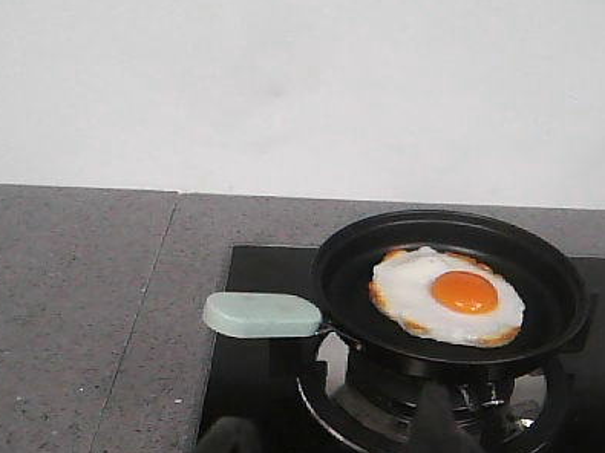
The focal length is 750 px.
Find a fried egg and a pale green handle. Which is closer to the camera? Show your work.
Fried egg: pixel (444, 297), depth ≈ 45.0 cm
Pale green handle: pixel (233, 312), depth ≈ 35.8 cm
Depths: 35.8 < 45.0
Closer: pale green handle
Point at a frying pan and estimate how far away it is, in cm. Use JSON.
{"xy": [539, 273], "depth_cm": 47.5}
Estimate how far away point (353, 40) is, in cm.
63.3
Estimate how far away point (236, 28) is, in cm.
62.5
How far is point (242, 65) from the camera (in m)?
0.643
